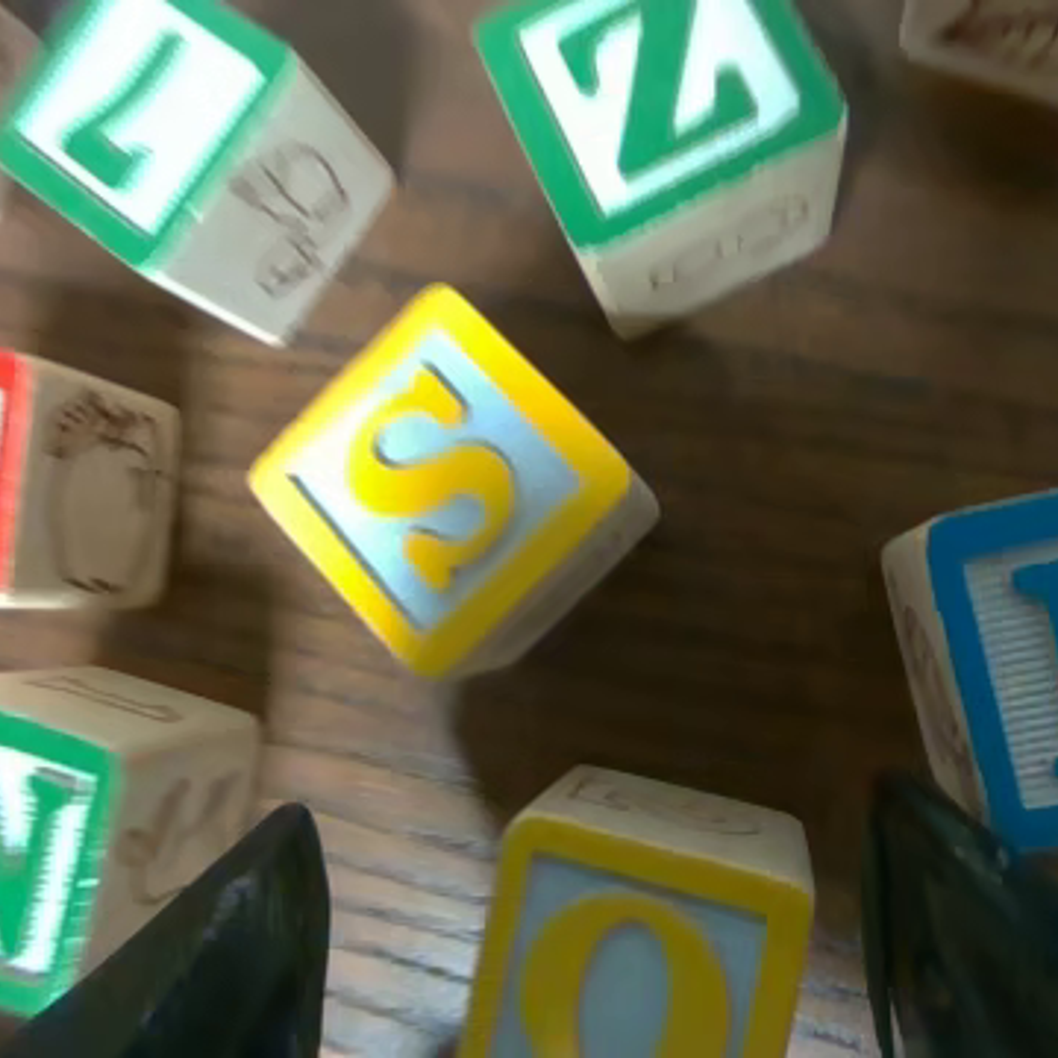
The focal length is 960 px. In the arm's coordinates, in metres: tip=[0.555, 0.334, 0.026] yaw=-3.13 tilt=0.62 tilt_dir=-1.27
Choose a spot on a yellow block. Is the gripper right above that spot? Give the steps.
Yellow block: pixel (659, 865)
Spot straight below the gripper: (567, 874)
Error right in the picture ≈ 0.010 m
Error up in the picture ≈ 0.002 m
Picture right, in the arm's axes = (cos(yaw), sin(yaw)) = (cos(-3.13), sin(-3.13)) = (-1.000, -0.012)
Picture up, in the arm's axes = (-sin(yaw), cos(yaw)) = (0.012, -1.000)
Move = error right * picture right + error up * picture up = 0.010 * (-1.000, -0.012) + 0.002 * (0.012, -1.000) = (-0.010, -0.002) m
Goal = tip + move = (0.555, 0.334) + (-0.010, -0.002) = (0.545, 0.332) m
Length of the move = sqrt((-0.010)^2 + (-0.002)^2) = 0.010 m
Lined up (within 0.02 m)? 0.010 < 0.02, so yes
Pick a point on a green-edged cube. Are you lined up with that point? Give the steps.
Green-edged cube: pixel (674, 104)
Spot straight below the gripper: (567, 874)
Error right in the picture ≈ 0.012 m
Error up in the picture ≈ 0.076 m
Picture right, in the arm's axes = (cos(yaw), sin(yaw)) = (cos(-3.13), sin(-3.13)) = (-1.000, -0.012)
Picture up, in the arm's axes = (-sin(yaw), cos(yaw)) = (0.012, -1.000)
Move = error right * picture right + error up * picture up = 0.012 * (-1.000, -0.012) + 0.076 * (0.012, -1.000) = (-0.011, -0.076) m
Goal = tip + move = (0.555, 0.334) + (-0.011, -0.076) = (0.544, 0.258) m
Length of the move = sqrt((-0.011)^2 + (-0.076)^2) = 0.077 m
Lined up (within 0.02 m)? 0.077 >= 0.02, so no
